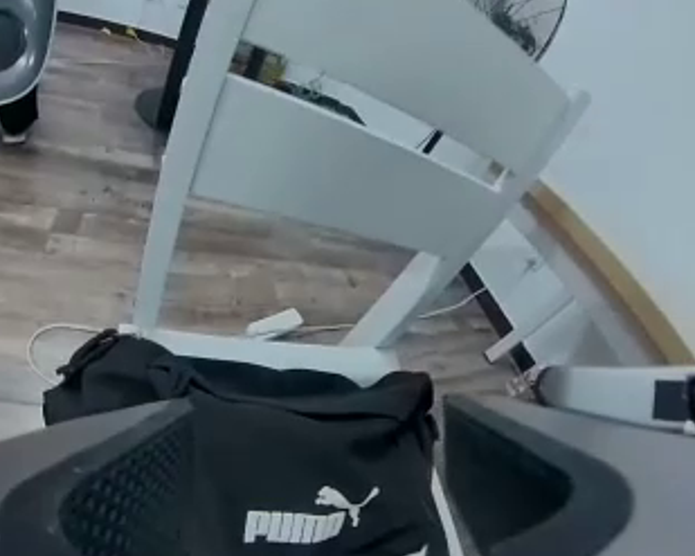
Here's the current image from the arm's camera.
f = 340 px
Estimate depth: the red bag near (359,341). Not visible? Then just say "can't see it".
can't see it
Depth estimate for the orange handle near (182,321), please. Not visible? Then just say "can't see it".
can't see it
From where this photo was taken, how far away is the black bag near (280,473)? Not visible? Then just say "can't see it".
Approximately 217 mm.
Determine the distance from the surface at (282,176) to the surface at (606,361).
Looks like 1529 mm.
I need the depth offset of the surface at (259,228) relative to the surface at (102,212), please.
Something like 330 mm.
